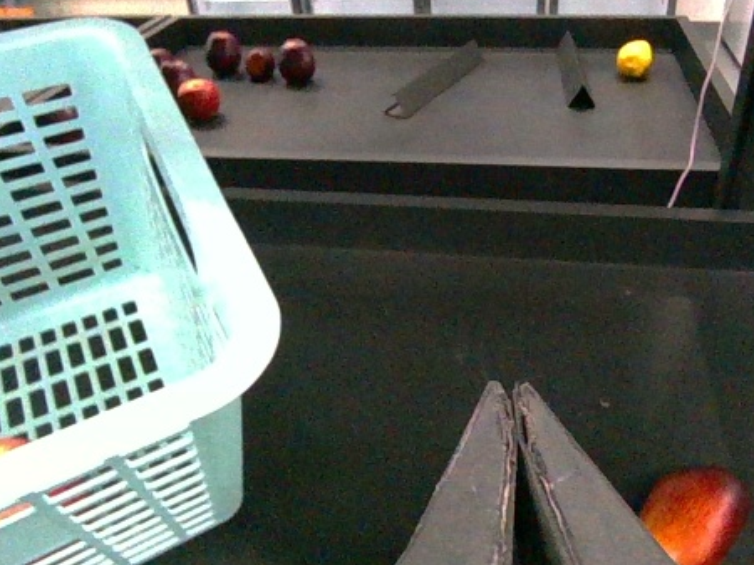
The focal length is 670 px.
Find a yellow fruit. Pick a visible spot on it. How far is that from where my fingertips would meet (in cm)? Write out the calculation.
Where the fingertips would meet: at (506, 407), depth ≈ 10.0 cm
Yellow fruit: at (635, 59), depth ≈ 128.0 cm
Ahead = object depth - fingertip depth = 128.0 - 10.0 = 118.0 cm
Right of the fingertips ≈ 34.1 cm
Down from the fingertips ≈ -40.4 cm
Total distance = √(ahead² + right² + down²) = √(118.0² + 34.1² + (-40.4)²) = 129.3 cm
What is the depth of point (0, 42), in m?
0.371
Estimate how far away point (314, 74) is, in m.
1.373
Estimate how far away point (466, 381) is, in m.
0.655
